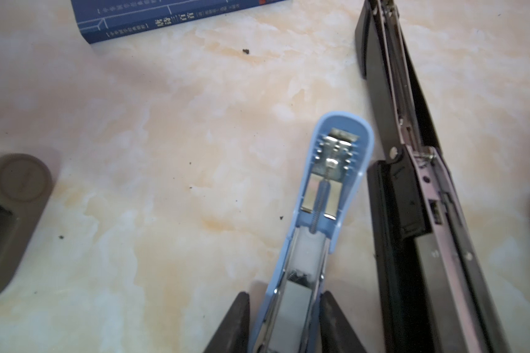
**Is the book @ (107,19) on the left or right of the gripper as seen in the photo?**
Left.

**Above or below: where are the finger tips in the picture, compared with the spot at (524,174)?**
Below.

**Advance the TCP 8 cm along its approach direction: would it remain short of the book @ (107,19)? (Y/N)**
Y.

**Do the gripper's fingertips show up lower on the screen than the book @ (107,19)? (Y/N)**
Y.

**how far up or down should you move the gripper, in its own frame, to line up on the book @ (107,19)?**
12.3 cm up.

